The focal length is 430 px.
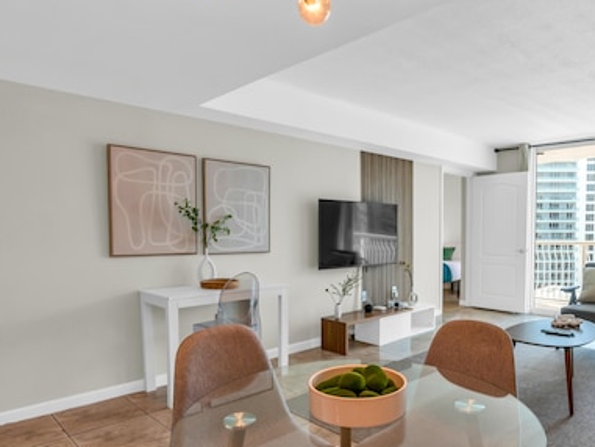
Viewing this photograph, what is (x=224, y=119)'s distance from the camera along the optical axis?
3.71 meters

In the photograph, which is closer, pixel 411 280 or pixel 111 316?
pixel 111 316

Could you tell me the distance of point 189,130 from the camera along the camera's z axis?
3.71 metres

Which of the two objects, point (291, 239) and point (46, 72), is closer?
point (46, 72)

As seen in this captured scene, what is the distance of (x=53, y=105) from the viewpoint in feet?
10.5

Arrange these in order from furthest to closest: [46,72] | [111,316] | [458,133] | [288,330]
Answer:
[458,133], [288,330], [111,316], [46,72]

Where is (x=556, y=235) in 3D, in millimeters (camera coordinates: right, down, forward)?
(3895, 177, 5887)

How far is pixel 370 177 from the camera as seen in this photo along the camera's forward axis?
16.4ft

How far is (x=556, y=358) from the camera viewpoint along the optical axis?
369 centimetres

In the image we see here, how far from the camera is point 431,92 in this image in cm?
374

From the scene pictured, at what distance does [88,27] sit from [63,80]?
36.8 inches

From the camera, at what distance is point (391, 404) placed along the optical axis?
129cm

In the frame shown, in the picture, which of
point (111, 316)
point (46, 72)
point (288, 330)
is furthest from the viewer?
point (288, 330)

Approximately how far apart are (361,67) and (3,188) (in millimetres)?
2531

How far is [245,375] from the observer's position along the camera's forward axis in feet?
6.37

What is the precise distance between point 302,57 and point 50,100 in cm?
186

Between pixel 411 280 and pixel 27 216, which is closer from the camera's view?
pixel 27 216

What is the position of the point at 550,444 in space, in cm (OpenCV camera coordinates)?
(148, 129, 231)

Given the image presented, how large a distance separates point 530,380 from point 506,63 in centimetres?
251

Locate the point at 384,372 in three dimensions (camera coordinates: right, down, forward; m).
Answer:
(0.31, 0.52, 1.47)

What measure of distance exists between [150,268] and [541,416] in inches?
119

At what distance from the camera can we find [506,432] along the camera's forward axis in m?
1.31

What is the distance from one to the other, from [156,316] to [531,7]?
11.0 feet
